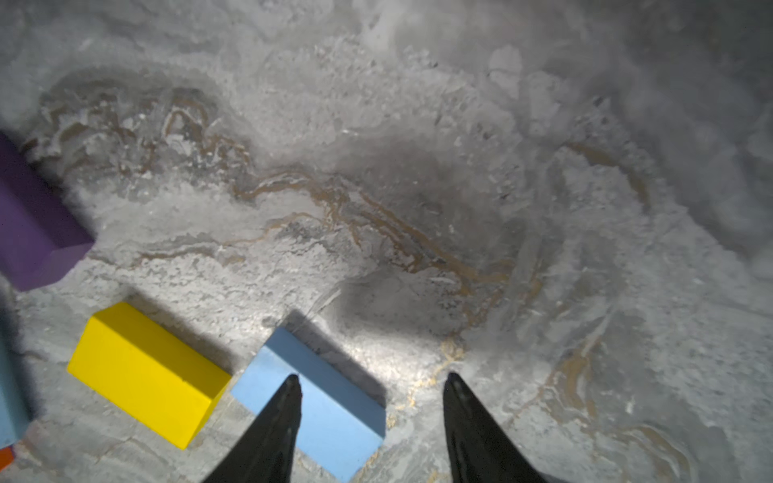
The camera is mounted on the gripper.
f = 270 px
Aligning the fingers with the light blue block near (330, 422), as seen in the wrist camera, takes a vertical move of 2 centimeters down.
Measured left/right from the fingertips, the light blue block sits 2 centimeters left.
